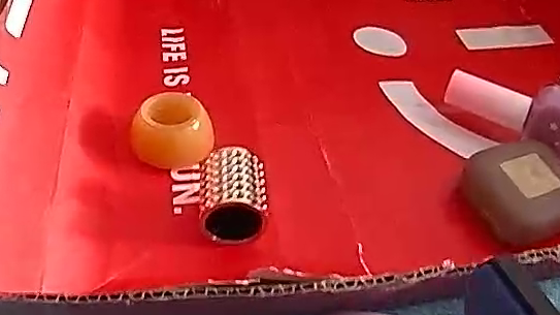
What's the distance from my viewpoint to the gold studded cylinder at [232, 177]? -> 237 millimetres.
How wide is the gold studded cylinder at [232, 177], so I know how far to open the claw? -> 24 millimetres.
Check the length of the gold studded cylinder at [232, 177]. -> 37 millimetres.
